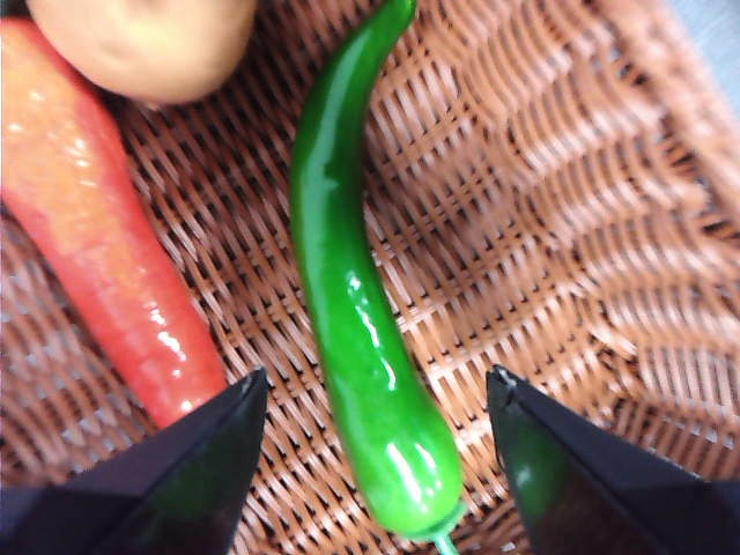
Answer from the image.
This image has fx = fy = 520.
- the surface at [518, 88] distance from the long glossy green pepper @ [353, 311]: 8 cm.
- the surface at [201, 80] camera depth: 14 cm.
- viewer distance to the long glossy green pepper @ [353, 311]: 15 cm.
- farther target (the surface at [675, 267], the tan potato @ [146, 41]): The surface at [675, 267].
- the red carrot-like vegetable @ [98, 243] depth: 14 cm.
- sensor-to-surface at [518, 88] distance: 15 cm.
